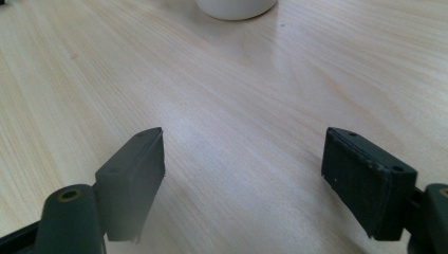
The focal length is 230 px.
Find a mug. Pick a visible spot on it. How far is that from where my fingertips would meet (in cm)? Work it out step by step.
Where the fingertips would meet: pixel (241, 140), depth: about 11.2 cm
Mug: pixel (221, 13), depth: about 17.5 cm
Forward = object depth - fingertip depth = 17.5 - 11.2 = 6.3 cm
Right of the fingertips: about -1.1 cm
Down from the fingertips: about -9.3 cm
Total distance = sqrt(forward^2 + right^2 + down^2) = sqrt(6.3^2 + (-1.1)^2 + (-9.3)^2) = 11.3 cm
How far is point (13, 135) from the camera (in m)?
0.142
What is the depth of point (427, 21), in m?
0.156
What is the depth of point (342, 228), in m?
0.094
